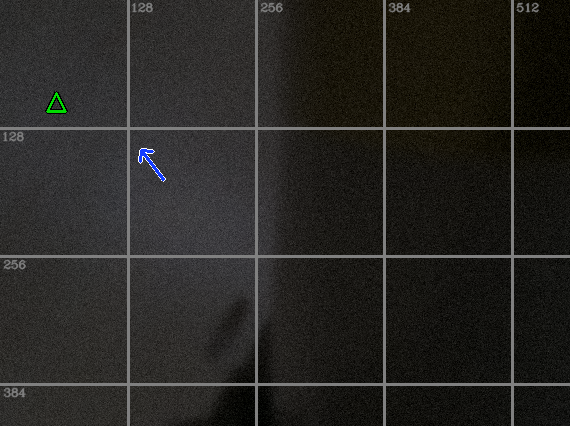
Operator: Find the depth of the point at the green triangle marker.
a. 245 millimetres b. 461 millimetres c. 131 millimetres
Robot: a
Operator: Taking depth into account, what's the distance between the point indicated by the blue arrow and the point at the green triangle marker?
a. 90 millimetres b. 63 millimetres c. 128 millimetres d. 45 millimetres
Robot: b
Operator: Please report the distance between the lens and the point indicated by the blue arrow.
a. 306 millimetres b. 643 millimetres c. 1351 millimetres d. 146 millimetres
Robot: a
